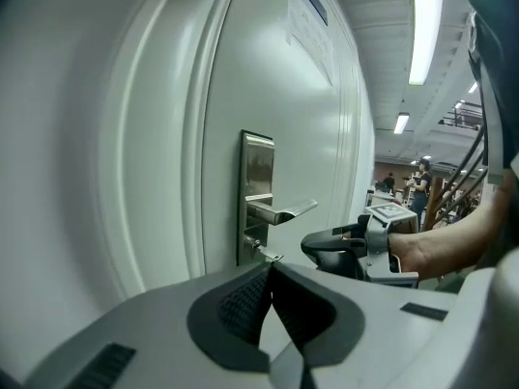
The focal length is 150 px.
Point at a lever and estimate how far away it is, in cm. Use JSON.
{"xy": [259, 209], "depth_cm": 23.1}
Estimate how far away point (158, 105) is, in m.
0.105
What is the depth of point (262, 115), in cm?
23.7
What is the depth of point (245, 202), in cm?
22.4
